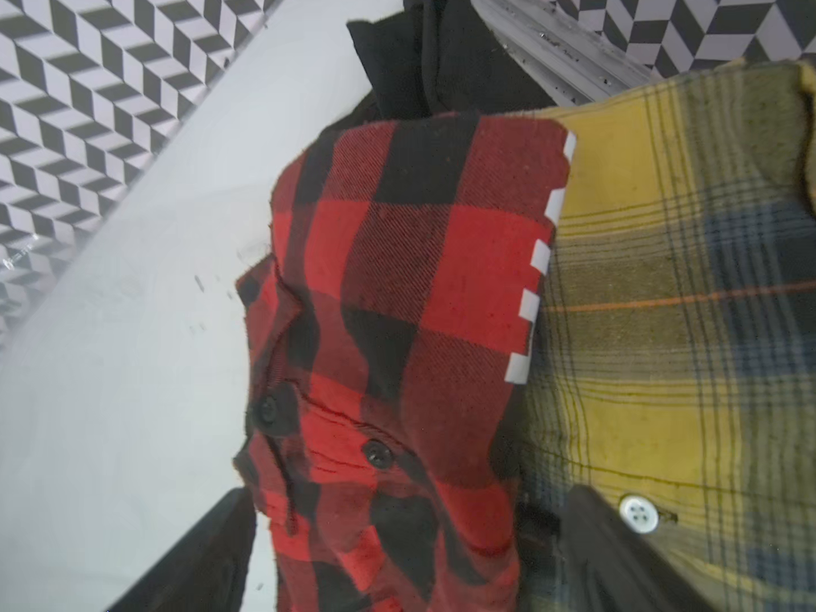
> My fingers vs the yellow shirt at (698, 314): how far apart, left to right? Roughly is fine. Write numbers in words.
right four inches
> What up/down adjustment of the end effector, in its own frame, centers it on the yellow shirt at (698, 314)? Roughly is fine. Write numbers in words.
up one inch
